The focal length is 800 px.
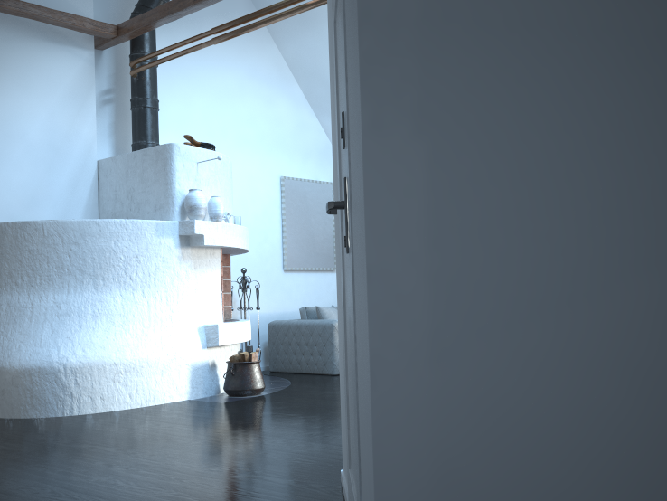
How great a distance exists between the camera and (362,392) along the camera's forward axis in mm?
1865

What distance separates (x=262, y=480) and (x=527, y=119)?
285 centimetres

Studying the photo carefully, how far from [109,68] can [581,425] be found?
7976mm

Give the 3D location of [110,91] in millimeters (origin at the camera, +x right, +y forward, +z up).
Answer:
(-2319, 8431, 1650)

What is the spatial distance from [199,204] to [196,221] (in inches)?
6.1

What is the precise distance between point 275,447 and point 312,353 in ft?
14.3

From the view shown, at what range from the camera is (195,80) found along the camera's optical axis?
9.28 metres

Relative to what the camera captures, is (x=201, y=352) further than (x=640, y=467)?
Yes

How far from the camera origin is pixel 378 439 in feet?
5.09

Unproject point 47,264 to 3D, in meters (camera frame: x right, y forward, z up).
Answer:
(-2.40, 6.75, -0.12)

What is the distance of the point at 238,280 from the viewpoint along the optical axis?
9.54m

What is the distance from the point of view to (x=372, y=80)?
62.3 inches

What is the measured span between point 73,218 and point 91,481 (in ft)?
14.4

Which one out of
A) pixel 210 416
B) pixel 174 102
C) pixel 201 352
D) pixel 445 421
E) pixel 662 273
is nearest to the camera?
pixel 662 273

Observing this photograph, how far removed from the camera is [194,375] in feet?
23.5

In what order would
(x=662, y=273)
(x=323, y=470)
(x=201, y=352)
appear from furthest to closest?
(x=201, y=352) > (x=323, y=470) > (x=662, y=273)

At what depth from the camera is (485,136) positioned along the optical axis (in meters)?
1.40

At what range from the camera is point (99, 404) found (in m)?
6.42

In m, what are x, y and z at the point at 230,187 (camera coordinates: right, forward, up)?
(-1.04, 8.11, 0.63)

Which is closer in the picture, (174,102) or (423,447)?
(423,447)

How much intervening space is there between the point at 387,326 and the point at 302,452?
3.08 metres

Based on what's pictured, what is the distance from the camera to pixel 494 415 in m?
1.38

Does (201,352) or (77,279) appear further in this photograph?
(201,352)
